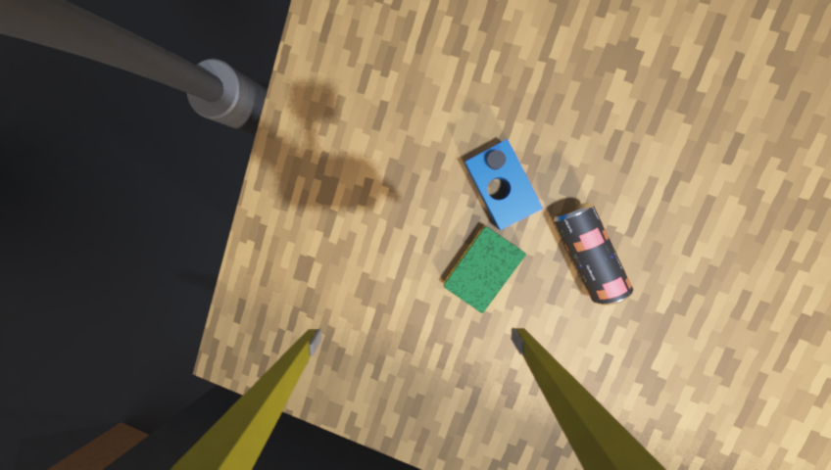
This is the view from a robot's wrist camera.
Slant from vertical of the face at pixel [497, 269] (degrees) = 90
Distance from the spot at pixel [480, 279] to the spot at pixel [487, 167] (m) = 0.16
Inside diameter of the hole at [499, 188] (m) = 0.03
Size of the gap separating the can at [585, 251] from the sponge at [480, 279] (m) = 0.05
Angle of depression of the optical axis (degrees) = 82
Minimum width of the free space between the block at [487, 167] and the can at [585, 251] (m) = 0.02
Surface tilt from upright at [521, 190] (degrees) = 90
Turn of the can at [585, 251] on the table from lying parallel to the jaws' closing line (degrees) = 64
